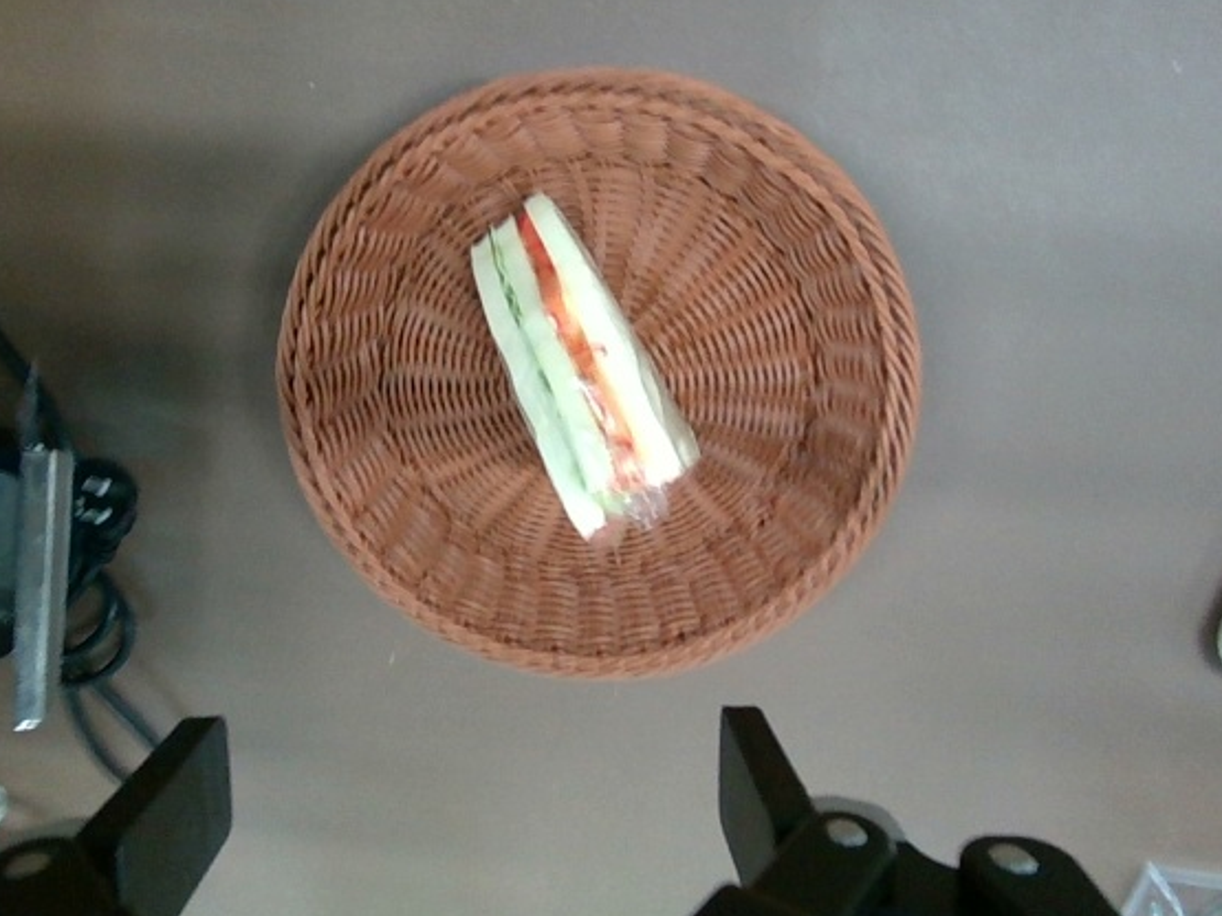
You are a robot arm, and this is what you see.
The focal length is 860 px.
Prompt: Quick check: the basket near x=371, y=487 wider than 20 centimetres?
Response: Yes

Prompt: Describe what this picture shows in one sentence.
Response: A wrapped sandwich lies in a round brown wicker basket on a grey surface, with black gripper fingers at the bottom edge and dark cables at the left.

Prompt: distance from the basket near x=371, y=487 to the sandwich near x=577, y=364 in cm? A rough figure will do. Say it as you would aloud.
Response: Fifteen centimetres

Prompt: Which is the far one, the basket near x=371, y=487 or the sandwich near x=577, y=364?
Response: The basket

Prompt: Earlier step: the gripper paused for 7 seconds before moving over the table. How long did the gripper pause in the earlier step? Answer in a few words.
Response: 7 seconds

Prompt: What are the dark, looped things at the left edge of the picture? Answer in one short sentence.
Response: They are black cables.

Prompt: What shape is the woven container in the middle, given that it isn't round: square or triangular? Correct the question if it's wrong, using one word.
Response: Round

